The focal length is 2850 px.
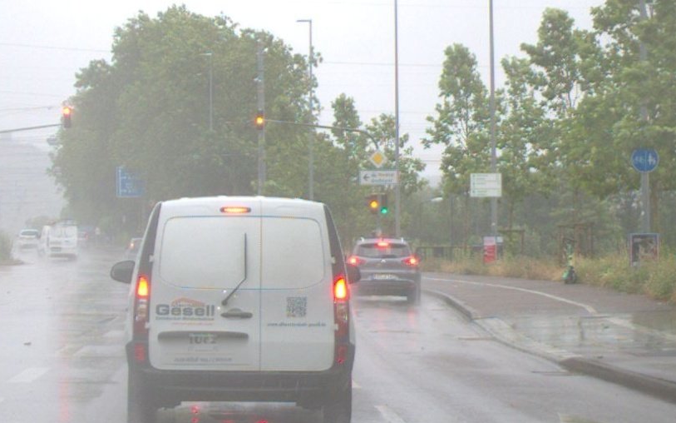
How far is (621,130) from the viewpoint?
71.0 m

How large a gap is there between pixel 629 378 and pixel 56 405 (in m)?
9.77

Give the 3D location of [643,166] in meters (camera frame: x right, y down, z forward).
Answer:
(7.49, -1.10, 69.98)

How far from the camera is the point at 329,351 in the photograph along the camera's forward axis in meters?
20.9

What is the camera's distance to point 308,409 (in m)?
20.9

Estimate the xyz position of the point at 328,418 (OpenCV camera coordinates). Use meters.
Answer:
(-0.07, 1.51, 20.91)

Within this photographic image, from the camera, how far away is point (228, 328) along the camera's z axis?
20855mm

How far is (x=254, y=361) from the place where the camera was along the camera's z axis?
20.8 meters

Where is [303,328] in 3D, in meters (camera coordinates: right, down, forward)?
(-0.25, 0.85, 20.87)

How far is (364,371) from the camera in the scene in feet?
68.5

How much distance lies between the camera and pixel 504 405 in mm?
25067

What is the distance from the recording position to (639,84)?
68867 millimetres

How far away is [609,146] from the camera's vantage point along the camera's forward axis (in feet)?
226
